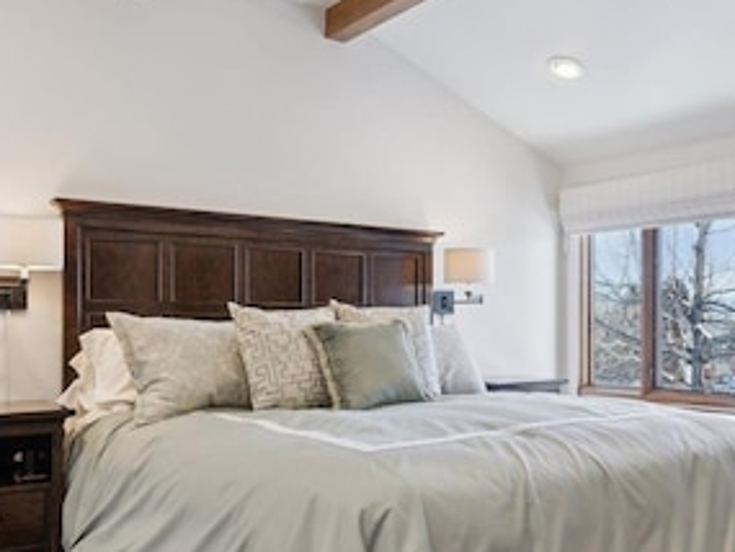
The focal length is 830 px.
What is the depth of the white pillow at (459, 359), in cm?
403.5
